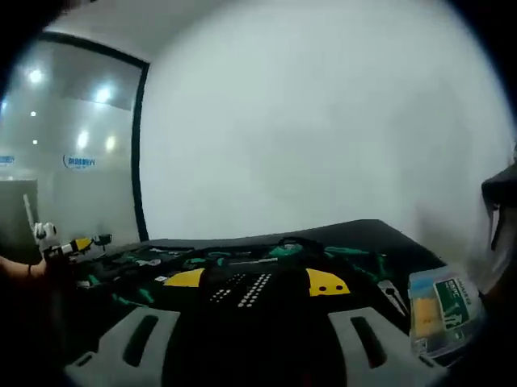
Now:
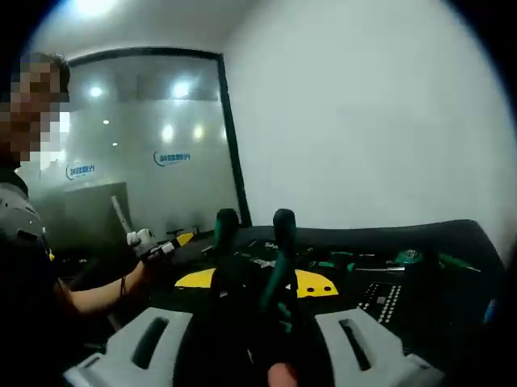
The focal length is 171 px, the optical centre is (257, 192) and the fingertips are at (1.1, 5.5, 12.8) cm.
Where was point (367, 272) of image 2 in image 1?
[237, 265]
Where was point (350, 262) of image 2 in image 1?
[220, 257]
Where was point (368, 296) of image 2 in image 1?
[232, 284]
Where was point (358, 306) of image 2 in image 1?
[218, 292]
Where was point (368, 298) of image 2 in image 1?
[231, 286]
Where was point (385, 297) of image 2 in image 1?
[251, 285]
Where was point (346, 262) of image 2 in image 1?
[218, 258]
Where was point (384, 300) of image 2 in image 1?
[249, 287]
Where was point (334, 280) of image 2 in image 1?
[202, 273]
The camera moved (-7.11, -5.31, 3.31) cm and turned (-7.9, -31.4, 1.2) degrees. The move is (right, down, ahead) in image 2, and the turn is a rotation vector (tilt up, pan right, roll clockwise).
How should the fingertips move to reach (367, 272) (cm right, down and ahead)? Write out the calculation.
Match in image 1: (237, 265)
Lens distortion: too large to triangulate
Depth ≈ 22.3 cm
Right of the camera ≈ 18.7 cm
Down from the camera ≈ 13.6 cm
From the fingertips = (right, down, depth) − fingertips = (18.7, 13.6, 22.3) − (1.1, 5.5, 12.8) = (17.6, 8.1, 9.5) cm
Between the fingers? no
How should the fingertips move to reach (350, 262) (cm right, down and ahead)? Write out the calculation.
Match in image 1: (220, 257)
Lens distortion: too large to triangulate
Depth ≈ 28.4 cm
Right of the camera ≈ 18.6 cm
Down from the camera ≈ 14.0 cm
From the fingertips = (right, down, depth) − fingertips = (18.6, 14.0, 28.4) − (1.1, 5.5, 12.8) = (17.5, 8.5, 15.6) cm
Between the fingers? no
